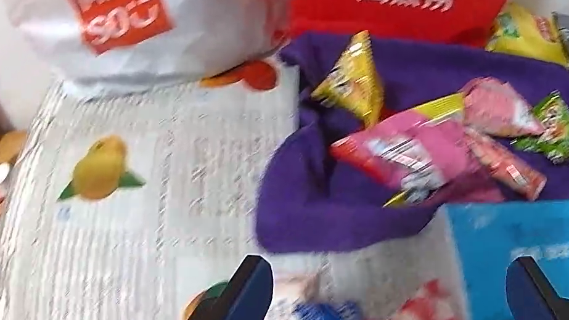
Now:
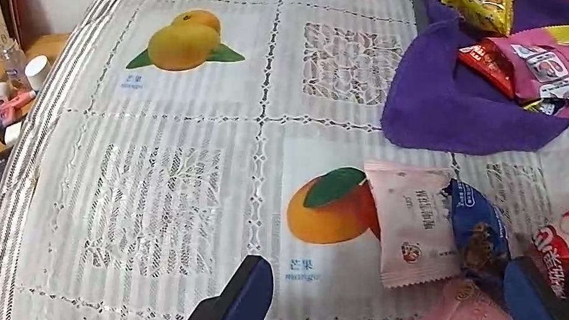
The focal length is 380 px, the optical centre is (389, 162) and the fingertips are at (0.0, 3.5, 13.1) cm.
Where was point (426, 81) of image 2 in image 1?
[282, 196]
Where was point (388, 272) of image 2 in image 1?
out of view
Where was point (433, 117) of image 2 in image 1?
[295, 228]
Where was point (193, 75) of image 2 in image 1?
[108, 203]
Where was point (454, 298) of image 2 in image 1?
out of view
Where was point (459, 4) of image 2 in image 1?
[328, 96]
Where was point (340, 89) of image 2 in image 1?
[223, 203]
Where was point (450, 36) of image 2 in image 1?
[309, 143]
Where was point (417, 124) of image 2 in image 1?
[285, 233]
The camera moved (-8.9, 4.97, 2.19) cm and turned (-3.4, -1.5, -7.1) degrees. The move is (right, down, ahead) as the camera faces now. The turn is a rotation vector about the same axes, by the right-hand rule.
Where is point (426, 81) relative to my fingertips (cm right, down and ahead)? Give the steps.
Same point in image 1: (282, 196)
Lens distortion: small
Corrected for the turn = (282, 196) rotated by (3.4, 1.5, 7.1) degrees = (291, 161)
Disparity in x = 291 − 426 = -135 px
Pixels from centre = 291 − 389 = -98 px
Depth = (focal length × move right − pixels from centre × move ahead) / disparity = (380 × (-8.9) − (-98) × 2.19) / (-135) = (-3382 − (-214.62)) / (-135) = -3167.38 / (-135) = 23.5 cm
Right of the camera = (x − centre x) × depth / focal length = (426 − 389) × 23.5 / 380 = 2.3 cm
Down from the camera = (y − centre y) × depth / focal length = (81 − 162) × 23.5 / 380 = -5.0 cm
Offset = (right, down, depth) − fingertips = (2.3, -5.0, 23.5) − (0.0, 3.5, 13.1) = (2.3, -8.5, 10.4) cm
Between the fingers? no
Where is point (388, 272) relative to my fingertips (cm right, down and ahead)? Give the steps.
Same point in image 1: out of view, so can't triangulate
Depth ≈ 18.3 cm
Right of the camera ≈ -0.1 cm
Down from the camera ≈ 5.5 cm
Offset = (right, down, depth) − fingertips = (-0.1, 5.5, 18.3) − (0.0, 3.5, 13.1) = (-0.1, 2.0, 5.2) cm
Between the fingers? no
